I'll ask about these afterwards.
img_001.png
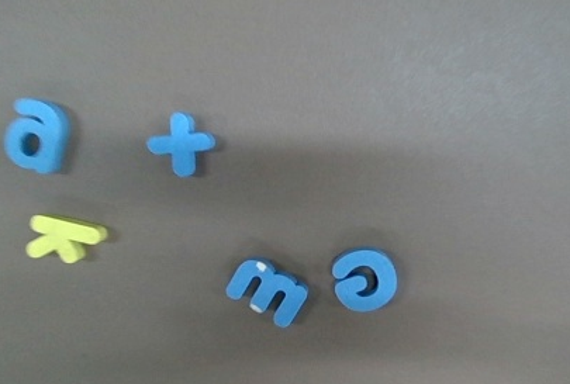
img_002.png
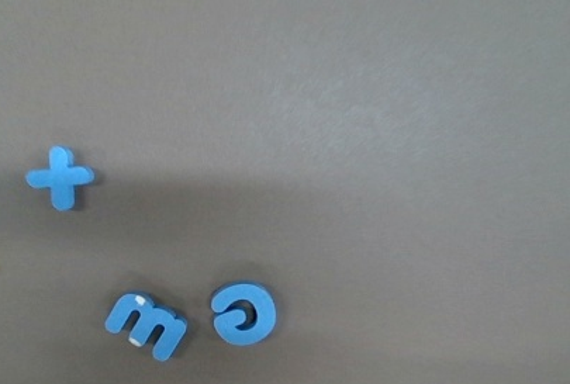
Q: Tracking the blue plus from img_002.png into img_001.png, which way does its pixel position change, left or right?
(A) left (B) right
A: B
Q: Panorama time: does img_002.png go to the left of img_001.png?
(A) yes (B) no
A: B
